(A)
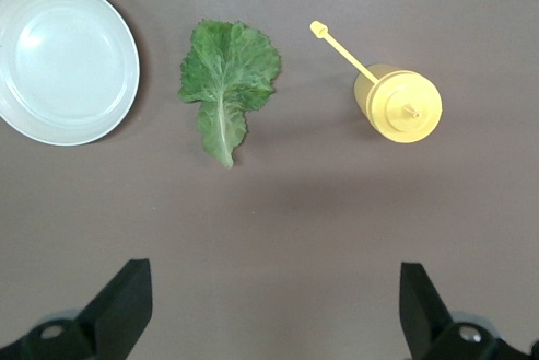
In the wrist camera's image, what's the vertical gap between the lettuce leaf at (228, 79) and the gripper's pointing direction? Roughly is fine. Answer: 0.07 m up
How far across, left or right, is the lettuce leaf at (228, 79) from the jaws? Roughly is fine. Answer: 0.08 m left
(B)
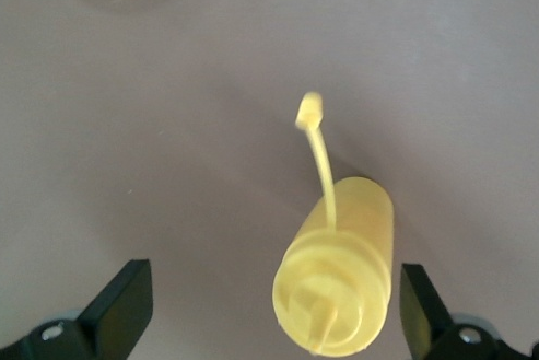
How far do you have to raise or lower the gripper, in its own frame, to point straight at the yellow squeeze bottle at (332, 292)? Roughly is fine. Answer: 0.03 m down
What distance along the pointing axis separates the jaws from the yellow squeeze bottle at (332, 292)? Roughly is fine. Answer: ~0.04 m
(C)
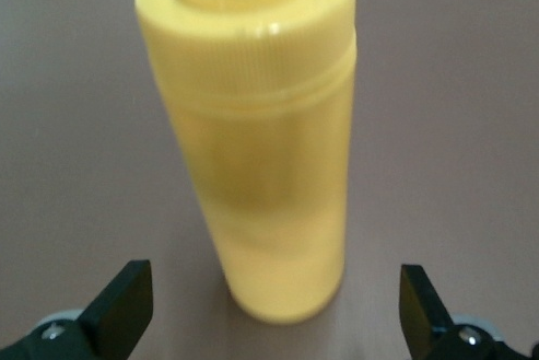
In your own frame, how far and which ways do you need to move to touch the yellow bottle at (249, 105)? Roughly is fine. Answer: 0.00 m left, then 0.07 m up, then 0.05 m back
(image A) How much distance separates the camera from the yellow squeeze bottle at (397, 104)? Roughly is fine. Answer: ~0.36 m
